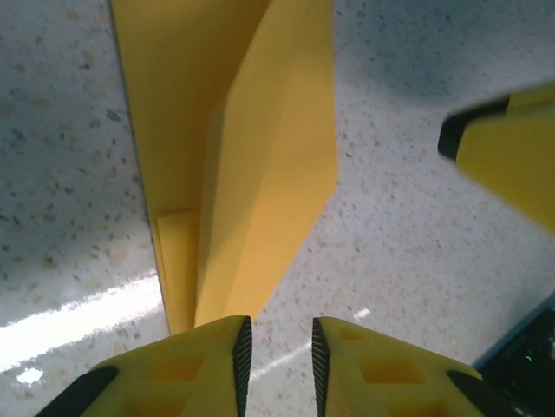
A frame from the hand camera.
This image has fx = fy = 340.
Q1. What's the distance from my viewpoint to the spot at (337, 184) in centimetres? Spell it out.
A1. seventeen centimetres

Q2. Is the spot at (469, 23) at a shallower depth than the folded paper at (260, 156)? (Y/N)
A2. N

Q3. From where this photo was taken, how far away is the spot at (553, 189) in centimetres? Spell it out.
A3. eight centimetres

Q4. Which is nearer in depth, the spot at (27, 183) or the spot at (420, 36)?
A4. the spot at (27, 183)

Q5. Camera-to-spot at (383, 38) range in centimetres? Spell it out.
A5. seventeen centimetres

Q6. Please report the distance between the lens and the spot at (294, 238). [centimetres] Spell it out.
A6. sixteen centimetres

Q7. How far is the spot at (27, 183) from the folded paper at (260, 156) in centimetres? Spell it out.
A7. eight centimetres

